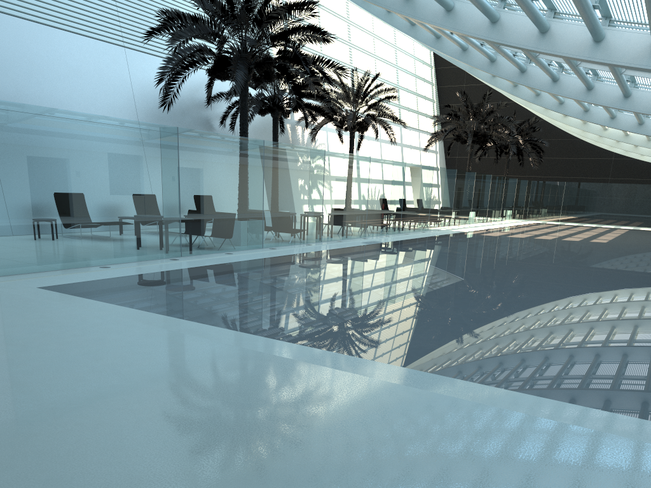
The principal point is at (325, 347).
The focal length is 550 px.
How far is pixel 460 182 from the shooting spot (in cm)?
2604

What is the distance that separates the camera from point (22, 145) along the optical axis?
28.7ft

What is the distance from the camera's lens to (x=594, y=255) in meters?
16.8

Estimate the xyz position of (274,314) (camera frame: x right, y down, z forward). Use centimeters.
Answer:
(-67, -43, 730)

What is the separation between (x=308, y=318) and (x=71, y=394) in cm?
352

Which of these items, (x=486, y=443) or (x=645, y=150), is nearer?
(x=486, y=443)

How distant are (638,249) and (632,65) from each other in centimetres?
1200

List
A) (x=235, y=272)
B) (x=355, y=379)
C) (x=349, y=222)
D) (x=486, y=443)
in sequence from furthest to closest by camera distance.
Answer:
(x=349, y=222) → (x=235, y=272) → (x=355, y=379) → (x=486, y=443)

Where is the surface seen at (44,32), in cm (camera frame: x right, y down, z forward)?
(-796, -892, 1568)

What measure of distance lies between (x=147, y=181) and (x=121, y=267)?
192 cm

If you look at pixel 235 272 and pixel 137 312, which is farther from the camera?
pixel 235 272

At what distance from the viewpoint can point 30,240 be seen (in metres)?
9.15

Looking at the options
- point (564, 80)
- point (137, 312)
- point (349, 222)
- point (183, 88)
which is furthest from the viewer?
point (183, 88)

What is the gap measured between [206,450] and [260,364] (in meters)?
1.75

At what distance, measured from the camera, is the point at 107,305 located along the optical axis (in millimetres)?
7312

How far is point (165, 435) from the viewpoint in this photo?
358cm

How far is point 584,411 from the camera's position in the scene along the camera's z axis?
4403 mm

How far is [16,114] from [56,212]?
1579mm

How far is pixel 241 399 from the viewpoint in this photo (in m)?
4.24

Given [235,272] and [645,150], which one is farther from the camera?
[645,150]

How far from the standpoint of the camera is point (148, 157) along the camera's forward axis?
1082 cm

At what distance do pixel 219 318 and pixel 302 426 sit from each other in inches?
137

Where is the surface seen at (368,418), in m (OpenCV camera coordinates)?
(0.31, 0.51, 3.99)
